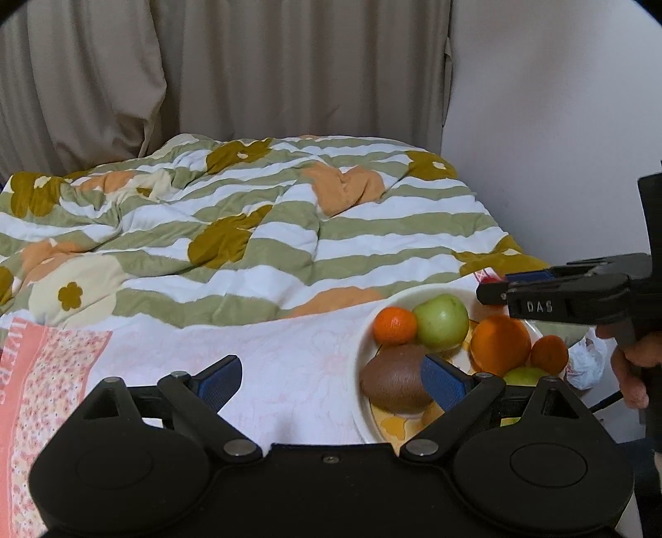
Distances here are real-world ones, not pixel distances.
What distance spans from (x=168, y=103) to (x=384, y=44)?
2.919 ft

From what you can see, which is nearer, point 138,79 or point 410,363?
point 410,363

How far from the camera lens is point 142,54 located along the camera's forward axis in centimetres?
68.2

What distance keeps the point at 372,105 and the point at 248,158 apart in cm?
62.2

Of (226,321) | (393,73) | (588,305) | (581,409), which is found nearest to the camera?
(581,409)

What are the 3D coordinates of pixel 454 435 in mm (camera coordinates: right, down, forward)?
(30, 36, 66)

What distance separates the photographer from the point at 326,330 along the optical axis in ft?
0.98

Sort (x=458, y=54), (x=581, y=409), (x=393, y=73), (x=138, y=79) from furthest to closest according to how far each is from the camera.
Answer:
(x=393, y=73), (x=458, y=54), (x=138, y=79), (x=581, y=409)

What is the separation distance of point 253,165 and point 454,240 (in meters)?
0.64

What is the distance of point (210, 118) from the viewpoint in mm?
1052

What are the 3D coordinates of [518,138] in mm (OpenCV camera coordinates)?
(574, -461, 739)

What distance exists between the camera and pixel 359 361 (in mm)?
235

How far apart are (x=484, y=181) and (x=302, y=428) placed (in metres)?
1.05

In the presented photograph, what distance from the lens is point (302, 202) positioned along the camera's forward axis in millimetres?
685

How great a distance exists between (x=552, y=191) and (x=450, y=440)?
0.89 m

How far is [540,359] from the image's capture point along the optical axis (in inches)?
8.45

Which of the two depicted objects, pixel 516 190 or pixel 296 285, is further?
pixel 516 190

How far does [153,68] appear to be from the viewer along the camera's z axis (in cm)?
73.4

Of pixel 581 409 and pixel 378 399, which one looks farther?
pixel 378 399

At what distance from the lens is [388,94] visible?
1.13m

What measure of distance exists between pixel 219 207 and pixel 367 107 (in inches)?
33.10

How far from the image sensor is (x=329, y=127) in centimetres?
120.1

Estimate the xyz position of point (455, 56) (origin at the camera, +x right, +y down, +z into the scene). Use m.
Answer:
(0.482, -0.901, 0.877)
